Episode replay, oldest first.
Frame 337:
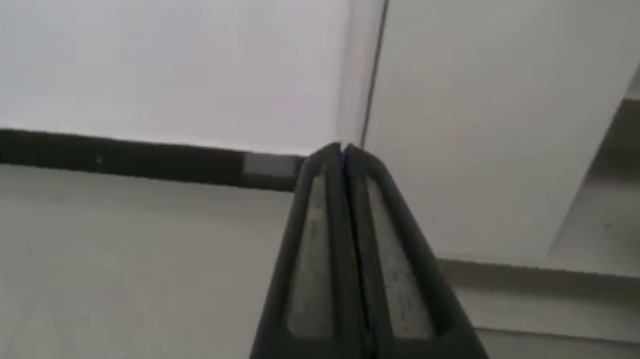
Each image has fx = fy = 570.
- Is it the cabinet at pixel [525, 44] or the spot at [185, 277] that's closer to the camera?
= cabinet at pixel [525, 44]
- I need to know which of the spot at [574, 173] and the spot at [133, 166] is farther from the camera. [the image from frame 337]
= spot at [133, 166]
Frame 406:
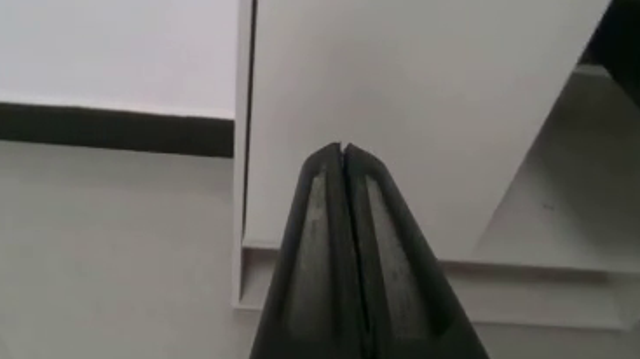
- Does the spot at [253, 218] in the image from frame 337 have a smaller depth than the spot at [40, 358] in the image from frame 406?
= No.
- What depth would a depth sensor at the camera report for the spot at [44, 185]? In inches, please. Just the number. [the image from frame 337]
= 37.7
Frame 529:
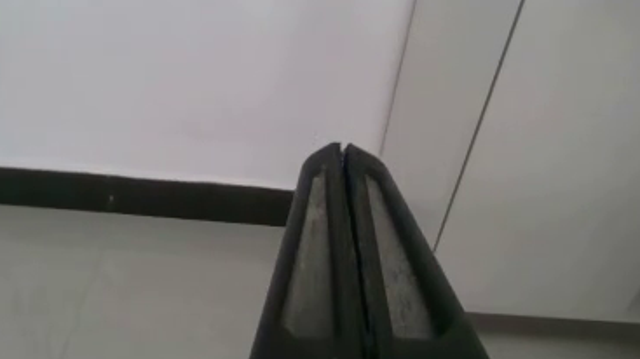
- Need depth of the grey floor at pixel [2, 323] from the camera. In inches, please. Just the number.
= 29.3
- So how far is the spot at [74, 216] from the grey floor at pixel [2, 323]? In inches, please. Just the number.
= 8.1
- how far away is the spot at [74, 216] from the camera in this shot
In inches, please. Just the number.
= 35.1
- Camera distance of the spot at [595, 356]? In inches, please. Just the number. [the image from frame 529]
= 33.8
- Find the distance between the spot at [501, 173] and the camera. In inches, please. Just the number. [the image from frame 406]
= 21.9
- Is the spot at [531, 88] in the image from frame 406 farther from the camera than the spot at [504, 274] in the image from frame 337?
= No.
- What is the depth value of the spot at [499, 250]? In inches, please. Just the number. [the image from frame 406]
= 26.6
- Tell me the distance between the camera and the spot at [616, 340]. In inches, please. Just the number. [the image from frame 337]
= 34.5
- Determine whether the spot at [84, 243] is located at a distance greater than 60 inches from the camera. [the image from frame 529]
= No.
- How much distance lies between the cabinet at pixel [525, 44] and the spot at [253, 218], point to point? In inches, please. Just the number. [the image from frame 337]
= 21.1
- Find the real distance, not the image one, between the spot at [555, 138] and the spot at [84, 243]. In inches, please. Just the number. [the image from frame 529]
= 26.9
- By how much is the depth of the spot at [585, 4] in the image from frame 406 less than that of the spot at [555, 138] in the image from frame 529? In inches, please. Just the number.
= 4.8
